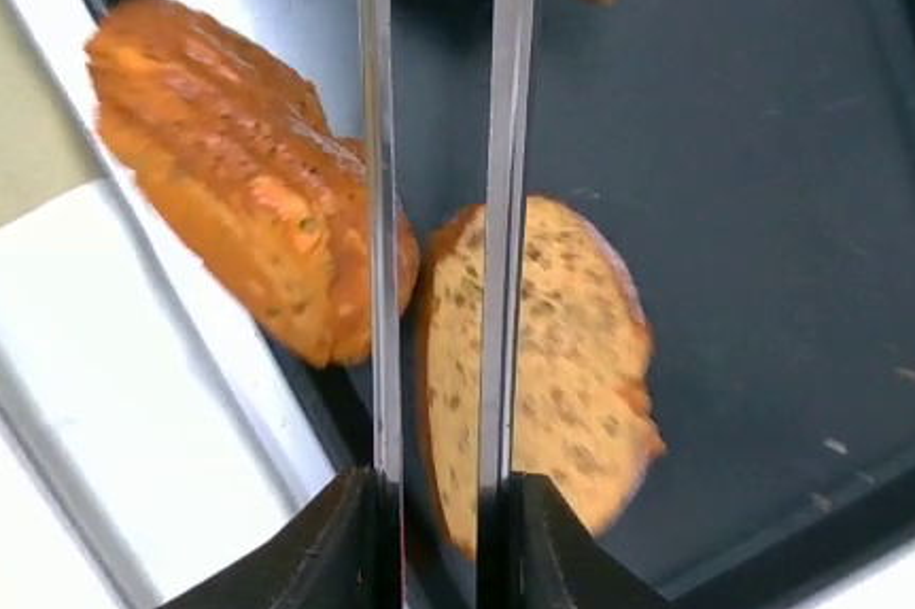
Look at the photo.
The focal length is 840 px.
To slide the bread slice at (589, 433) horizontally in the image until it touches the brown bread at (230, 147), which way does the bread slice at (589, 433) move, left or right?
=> left
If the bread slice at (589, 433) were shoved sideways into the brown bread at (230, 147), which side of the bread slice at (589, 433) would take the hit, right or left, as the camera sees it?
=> left
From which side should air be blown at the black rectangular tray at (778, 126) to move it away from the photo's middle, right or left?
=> left
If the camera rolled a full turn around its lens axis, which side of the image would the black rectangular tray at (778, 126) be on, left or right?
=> right
